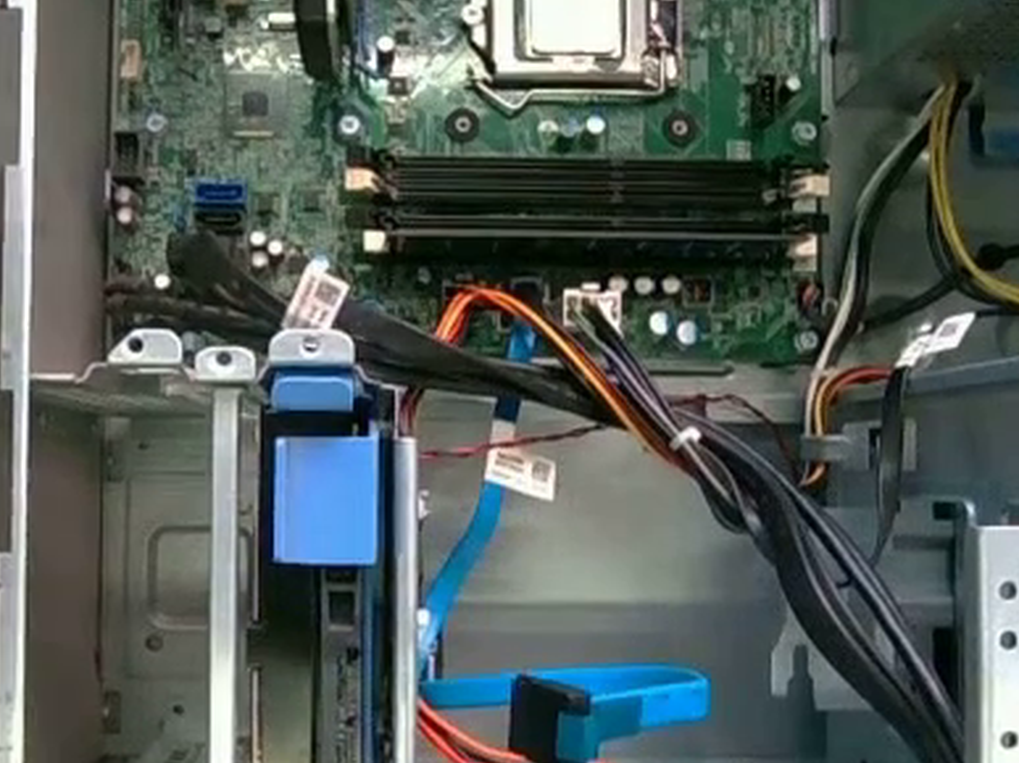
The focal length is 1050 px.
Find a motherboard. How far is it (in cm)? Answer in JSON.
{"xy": [446, 43], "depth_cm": 35.9}
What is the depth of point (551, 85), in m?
0.355
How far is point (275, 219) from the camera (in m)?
0.356
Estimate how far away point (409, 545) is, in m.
0.226
